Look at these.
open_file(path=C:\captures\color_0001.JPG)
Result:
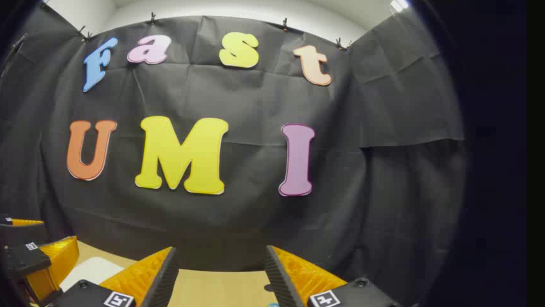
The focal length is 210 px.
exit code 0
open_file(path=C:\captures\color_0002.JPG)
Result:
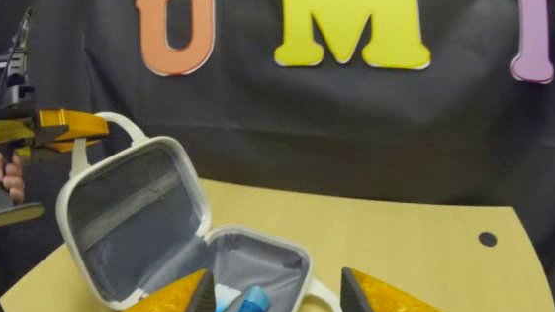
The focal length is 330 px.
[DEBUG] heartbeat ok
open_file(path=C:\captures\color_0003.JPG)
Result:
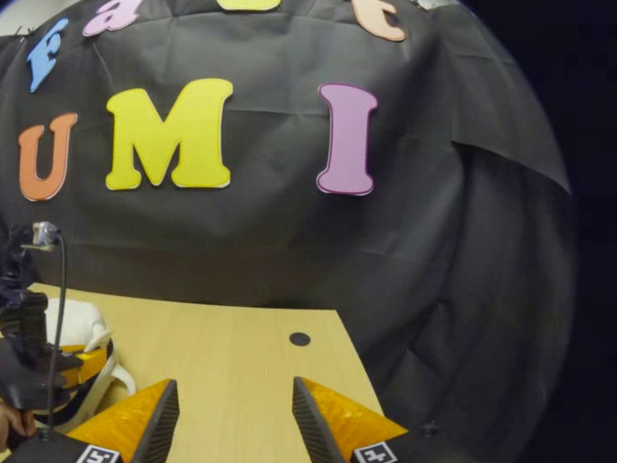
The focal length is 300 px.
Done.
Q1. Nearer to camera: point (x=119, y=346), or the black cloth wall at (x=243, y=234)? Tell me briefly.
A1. That's point (x=119, y=346).

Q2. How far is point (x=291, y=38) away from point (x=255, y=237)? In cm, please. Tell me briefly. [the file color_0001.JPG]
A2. About 113.2 cm apart.

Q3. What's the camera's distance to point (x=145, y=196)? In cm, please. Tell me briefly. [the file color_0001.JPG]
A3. Depth: 68.2 cm.

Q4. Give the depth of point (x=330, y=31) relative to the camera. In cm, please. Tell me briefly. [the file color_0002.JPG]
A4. Its depth is about 71.5 cm.

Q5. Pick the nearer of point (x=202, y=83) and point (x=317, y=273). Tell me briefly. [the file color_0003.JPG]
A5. Point (x=202, y=83) is in front.

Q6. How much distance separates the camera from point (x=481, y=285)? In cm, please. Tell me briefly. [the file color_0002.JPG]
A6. Its depth is about 49.3 cm.

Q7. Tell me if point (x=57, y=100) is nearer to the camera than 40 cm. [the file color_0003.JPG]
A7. no

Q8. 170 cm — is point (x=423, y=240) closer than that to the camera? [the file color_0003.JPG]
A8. yes

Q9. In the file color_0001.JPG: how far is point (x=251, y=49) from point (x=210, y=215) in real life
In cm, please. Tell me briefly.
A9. Estimated: 86.3 cm.

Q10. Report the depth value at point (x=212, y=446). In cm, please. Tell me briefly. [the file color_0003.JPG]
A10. Roughly 35.0 cm from the viewpoint.

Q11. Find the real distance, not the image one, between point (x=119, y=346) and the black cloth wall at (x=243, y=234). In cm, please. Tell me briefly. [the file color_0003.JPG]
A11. Best guess: 46.8 cm.

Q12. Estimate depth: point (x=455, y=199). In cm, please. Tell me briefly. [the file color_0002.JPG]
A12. Approximately 77.3 cm.

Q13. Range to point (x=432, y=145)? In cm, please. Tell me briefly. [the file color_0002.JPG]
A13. 73.8 cm or so.

